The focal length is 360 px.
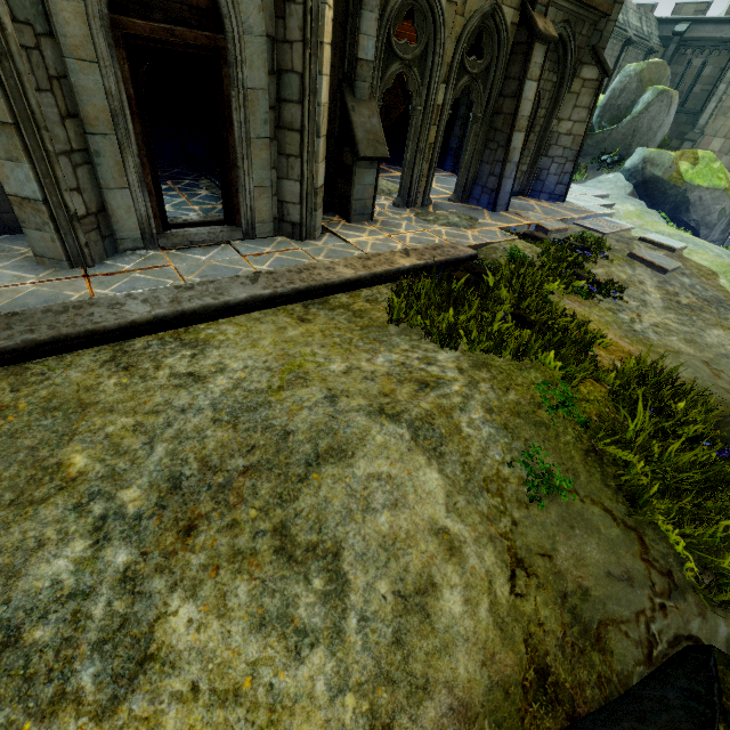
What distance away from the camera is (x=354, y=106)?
7.15m

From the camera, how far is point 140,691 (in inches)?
86.0

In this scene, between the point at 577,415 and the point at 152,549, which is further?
the point at 577,415

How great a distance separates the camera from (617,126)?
18016 mm

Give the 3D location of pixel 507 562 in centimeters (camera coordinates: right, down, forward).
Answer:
(102, 142, 262)

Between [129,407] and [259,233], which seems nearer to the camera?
[129,407]

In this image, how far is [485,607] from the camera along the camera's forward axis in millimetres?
2469

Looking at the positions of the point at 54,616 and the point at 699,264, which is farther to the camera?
the point at 699,264

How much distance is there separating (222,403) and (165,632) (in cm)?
177

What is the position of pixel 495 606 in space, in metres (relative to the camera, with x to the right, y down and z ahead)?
(0.89, 1.64, 2.48)

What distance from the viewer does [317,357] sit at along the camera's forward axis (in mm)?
4109

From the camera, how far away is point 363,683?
227cm

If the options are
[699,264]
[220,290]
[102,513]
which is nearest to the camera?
[102,513]

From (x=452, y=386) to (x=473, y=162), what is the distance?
9231mm

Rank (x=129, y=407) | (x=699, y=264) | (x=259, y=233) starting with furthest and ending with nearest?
1. (x=699, y=264)
2. (x=259, y=233)
3. (x=129, y=407)

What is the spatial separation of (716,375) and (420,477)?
6.00m

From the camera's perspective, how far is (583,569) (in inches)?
107

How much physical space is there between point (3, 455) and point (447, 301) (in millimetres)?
4994

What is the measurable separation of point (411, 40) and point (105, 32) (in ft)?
57.6

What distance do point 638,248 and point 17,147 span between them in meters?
13.2

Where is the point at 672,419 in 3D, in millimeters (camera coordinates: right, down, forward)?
(3137, 553, 3725)

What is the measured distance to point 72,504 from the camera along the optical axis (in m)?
2.70

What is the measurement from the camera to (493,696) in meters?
2.30
